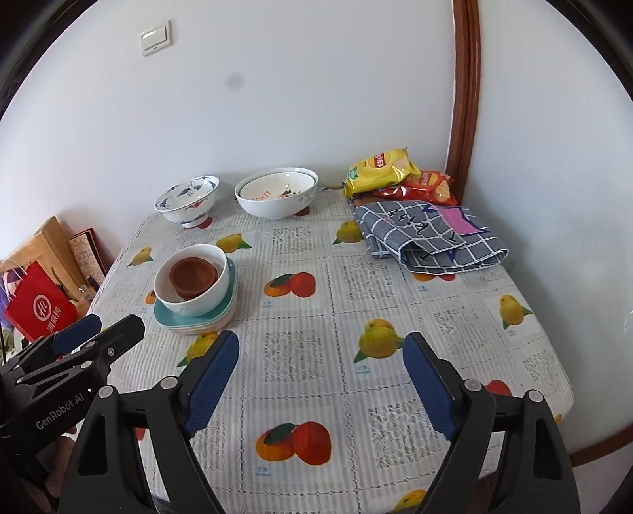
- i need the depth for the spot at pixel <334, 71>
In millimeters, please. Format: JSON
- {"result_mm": 463}
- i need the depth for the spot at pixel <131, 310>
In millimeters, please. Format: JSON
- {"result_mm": 364}
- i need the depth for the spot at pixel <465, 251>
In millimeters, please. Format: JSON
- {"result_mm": 400}
